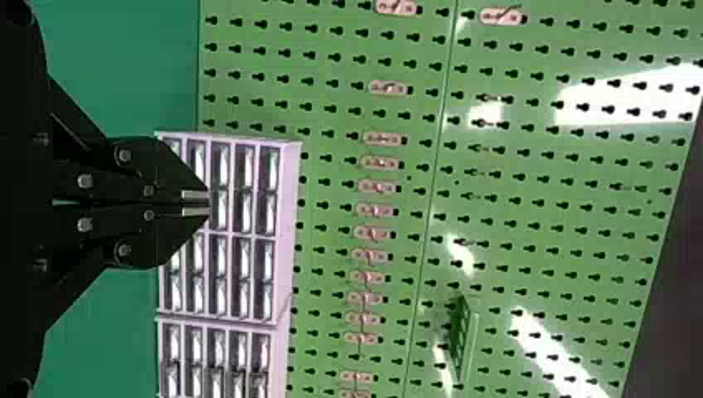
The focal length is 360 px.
Query: Give the depth of pixel (688, 256) relative to the camera. (Unit: centimeters) Number only.
Result: 81.3
Query: what's the real distance pixel (524, 332) to pixel (251, 42)
(Unit: centimeters) Number only.
Result: 84.7
Query: Checking: how far is pixel (524, 332) from my camera right now (centimeters)? Number only.
Result: 79.2
Query: Give the depth of pixel (307, 101) relative to the camera. (Unit: centimeters) Number only.
Result: 71.9
